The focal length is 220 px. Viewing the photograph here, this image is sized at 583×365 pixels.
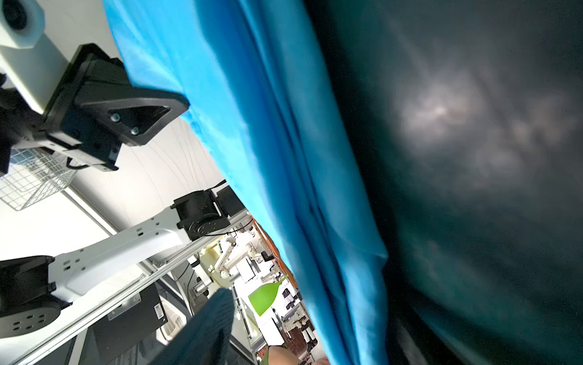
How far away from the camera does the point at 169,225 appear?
0.422 m

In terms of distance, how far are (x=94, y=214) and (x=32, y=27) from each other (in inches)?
25.28

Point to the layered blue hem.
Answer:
[269, 118]

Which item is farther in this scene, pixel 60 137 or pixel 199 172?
pixel 199 172

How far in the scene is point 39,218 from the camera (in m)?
0.609

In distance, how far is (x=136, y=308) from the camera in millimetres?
961

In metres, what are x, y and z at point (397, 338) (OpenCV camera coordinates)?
(0.036, 0.049, 0.076)

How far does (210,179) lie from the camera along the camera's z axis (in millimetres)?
806

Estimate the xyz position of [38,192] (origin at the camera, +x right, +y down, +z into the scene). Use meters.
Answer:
(-0.613, 0.022, 0.564)

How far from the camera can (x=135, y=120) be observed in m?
0.228

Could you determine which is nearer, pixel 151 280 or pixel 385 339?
pixel 385 339

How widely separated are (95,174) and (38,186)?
0.347 ft

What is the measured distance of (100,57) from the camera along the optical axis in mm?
201

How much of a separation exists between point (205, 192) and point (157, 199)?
377 mm

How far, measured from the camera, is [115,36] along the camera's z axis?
0.177 meters

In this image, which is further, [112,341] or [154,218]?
[112,341]

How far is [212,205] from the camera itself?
46.6cm

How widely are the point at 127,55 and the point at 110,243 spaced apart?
1.106 feet
